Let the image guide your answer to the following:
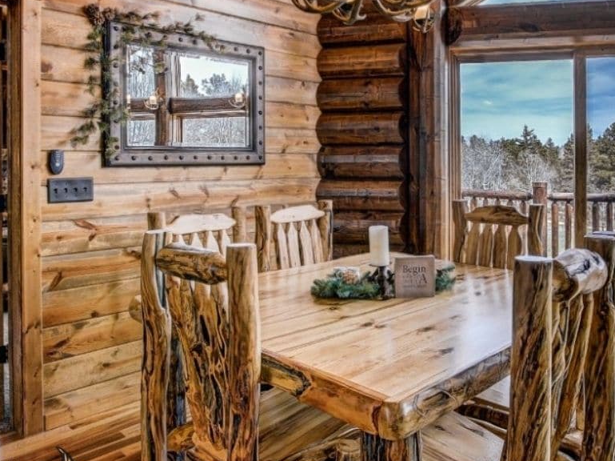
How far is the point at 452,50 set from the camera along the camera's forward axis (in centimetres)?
373

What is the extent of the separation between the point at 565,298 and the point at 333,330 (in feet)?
2.48

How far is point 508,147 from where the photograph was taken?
3786 mm

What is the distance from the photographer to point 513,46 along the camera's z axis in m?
3.60

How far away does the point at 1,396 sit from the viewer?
3.00 metres

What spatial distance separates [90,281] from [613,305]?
259cm

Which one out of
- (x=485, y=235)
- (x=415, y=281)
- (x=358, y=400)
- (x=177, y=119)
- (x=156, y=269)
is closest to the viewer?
(x=358, y=400)

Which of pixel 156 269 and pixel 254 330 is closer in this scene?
pixel 254 330

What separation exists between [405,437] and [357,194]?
112 inches

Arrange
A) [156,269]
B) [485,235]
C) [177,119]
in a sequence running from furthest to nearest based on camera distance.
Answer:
1. [177,119]
2. [485,235]
3. [156,269]

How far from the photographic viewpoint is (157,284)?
162cm

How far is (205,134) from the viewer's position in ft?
11.2

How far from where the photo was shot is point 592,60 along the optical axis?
3502mm

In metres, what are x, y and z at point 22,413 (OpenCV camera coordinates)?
(-1.39, 0.89, 2.83)

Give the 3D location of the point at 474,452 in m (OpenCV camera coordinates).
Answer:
(0.51, 0.66, 1.60)

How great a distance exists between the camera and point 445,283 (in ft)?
6.93

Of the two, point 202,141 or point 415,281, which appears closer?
point 415,281

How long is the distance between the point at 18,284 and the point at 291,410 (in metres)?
1.67

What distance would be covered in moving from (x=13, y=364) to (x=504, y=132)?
337 centimetres

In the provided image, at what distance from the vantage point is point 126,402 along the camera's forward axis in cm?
321

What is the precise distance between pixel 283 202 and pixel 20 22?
1.91m

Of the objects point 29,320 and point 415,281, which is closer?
point 415,281

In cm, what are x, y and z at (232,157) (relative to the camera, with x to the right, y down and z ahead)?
(-49, -49, 351)
